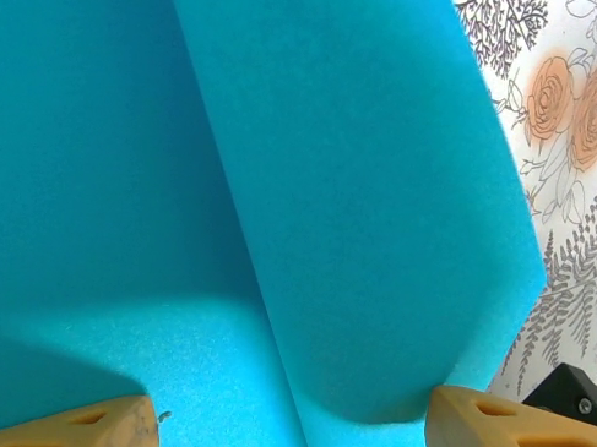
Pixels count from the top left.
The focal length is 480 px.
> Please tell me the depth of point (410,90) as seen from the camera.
Around 7.8 cm.
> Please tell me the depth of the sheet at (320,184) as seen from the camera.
Around 8.3 cm.
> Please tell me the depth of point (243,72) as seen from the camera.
Around 7.6 cm.
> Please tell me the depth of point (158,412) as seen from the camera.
Around 9.0 cm.
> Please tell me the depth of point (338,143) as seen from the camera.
Around 8.1 cm.
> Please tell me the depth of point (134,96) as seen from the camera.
Around 7.4 cm.
